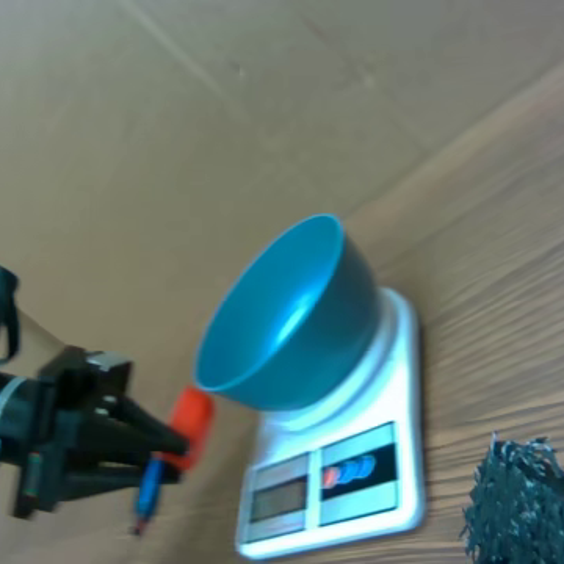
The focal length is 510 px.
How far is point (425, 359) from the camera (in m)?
0.37
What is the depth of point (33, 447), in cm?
30.8
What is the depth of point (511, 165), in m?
0.44
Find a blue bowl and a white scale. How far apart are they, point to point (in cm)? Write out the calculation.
Blue bowl: at (293, 287), depth ≈ 46.0 cm
White scale: at (336, 472), depth ≈ 33.5 cm
Offset across the image ≈ 12.1 cm
Depth offset = 46.0 − 33.5 = 12.5 cm
Total distance = √(offset across the image² + depth offset²) = √(12.1² + 12.5²) = 17.4 cm
